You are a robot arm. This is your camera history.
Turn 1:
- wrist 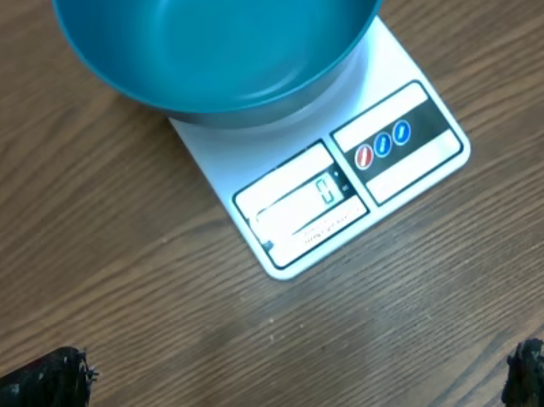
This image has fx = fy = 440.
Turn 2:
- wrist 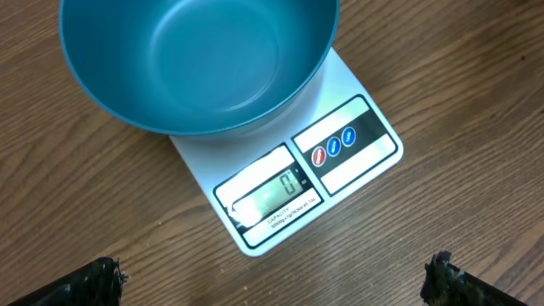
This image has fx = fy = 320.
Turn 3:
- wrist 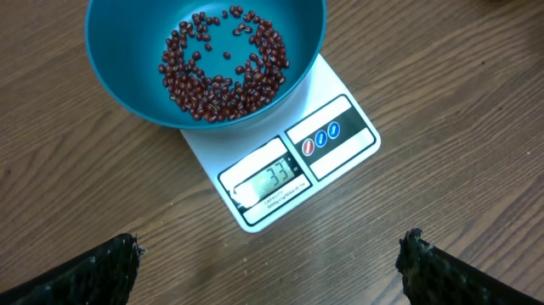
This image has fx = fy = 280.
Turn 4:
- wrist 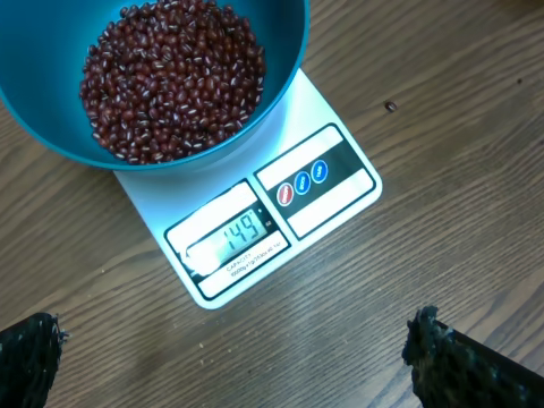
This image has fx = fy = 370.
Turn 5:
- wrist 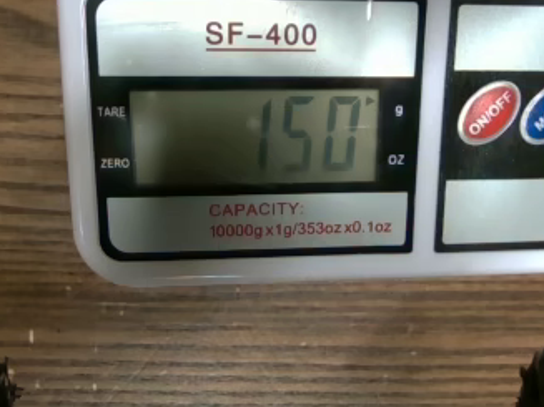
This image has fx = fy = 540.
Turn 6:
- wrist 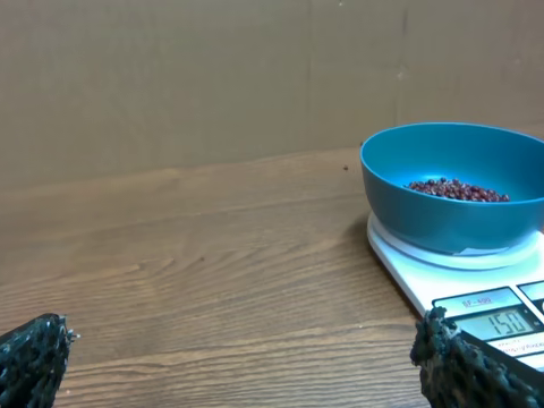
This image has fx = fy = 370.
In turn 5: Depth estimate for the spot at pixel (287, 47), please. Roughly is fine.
Approximately 11 cm
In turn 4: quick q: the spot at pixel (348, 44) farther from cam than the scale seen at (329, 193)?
Yes
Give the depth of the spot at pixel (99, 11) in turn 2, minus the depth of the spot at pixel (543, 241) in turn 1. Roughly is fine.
-5 cm
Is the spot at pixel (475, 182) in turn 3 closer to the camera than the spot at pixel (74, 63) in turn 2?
No
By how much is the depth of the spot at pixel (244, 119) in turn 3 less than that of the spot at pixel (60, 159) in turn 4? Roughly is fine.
10 cm
